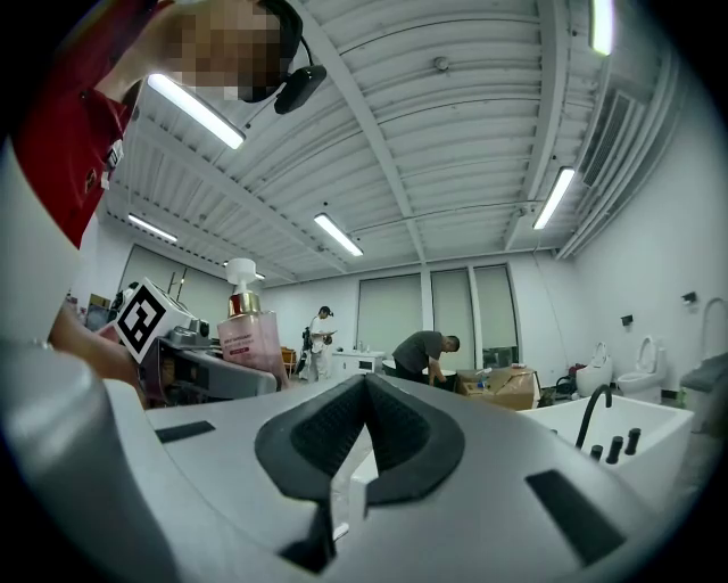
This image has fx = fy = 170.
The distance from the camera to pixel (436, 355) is 192.7 cm.
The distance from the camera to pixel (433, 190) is 208.7 cm.
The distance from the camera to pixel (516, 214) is 206.6 cm.
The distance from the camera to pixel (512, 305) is 288.2 cm.
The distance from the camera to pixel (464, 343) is 310.0 cm.
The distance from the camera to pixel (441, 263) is 368.6 cm.
